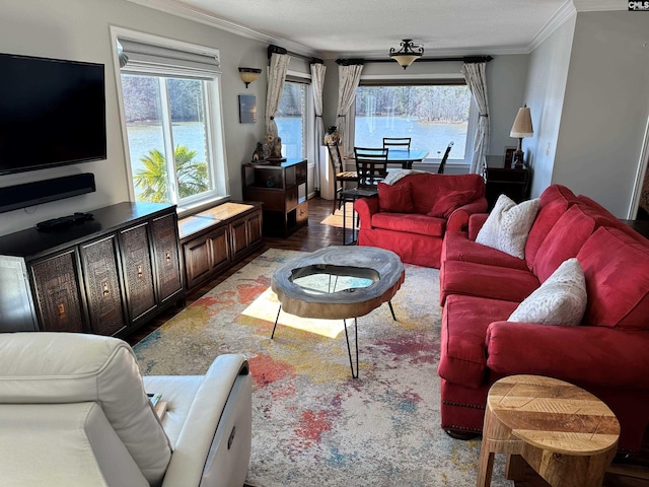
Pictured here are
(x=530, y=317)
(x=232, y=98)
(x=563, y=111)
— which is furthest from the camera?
(x=232, y=98)

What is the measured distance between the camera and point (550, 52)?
5.05 m

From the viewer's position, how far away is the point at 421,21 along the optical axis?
4684 mm

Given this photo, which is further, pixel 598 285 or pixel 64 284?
pixel 64 284

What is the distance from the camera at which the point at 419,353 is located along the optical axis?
2916 mm

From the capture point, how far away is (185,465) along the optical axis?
1.20 metres

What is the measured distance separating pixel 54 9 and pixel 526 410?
349 centimetres

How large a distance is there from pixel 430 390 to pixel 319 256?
1255mm

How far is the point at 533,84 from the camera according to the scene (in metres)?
6.12

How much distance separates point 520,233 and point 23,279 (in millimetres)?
3287

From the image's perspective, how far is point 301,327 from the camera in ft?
10.7

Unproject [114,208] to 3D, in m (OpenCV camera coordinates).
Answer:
(-1.60, -0.27, 3.30)

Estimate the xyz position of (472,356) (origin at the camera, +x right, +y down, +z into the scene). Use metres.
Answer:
(0.68, 0.52, 2.00)

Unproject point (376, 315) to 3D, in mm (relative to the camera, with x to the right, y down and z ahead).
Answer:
(415, 568, 3451)

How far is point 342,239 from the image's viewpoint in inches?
214

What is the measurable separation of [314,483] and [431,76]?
7000mm

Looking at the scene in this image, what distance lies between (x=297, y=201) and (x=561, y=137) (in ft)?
10.2

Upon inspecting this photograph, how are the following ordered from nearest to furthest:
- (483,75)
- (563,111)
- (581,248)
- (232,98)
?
1. (581,248)
2. (563,111)
3. (232,98)
4. (483,75)

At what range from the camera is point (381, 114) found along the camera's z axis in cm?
793

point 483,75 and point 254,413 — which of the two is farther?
point 483,75

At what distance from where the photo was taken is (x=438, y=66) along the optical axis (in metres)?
7.32

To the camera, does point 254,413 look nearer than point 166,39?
Yes

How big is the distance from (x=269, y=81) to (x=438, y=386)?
181 inches
